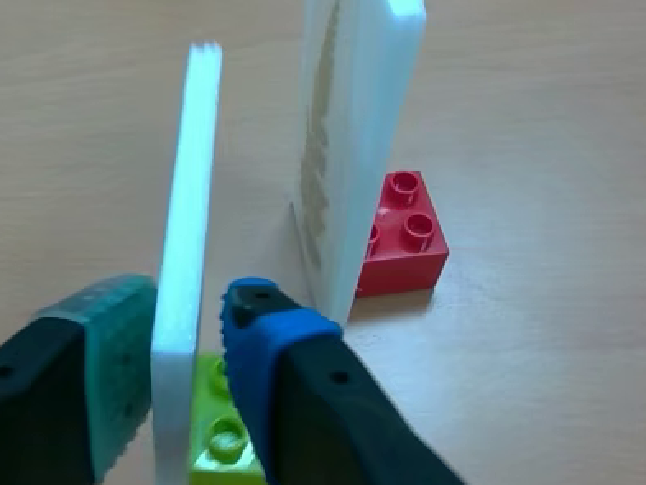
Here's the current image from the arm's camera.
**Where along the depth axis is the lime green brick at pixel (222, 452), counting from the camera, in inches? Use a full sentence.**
The lime green brick at pixel (222, 452) lies at roughly 6.0 inches from the camera.

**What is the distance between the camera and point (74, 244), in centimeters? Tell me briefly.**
Point (74, 244) has a depth from the camera of 21.3 centimeters.

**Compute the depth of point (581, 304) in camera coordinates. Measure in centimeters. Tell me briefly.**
The range from the camera to point (581, 304) is 20.6 centimeters.

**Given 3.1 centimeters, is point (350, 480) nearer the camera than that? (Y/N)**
N

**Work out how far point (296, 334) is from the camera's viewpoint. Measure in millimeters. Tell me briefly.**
The camera is separated from point (296, 334) by 92 millimeters.

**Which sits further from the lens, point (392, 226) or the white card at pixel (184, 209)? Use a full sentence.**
Between the white card at pixel (184, 209) and point (392, 226), the greater distance from the camera belongs to point (392, 226).

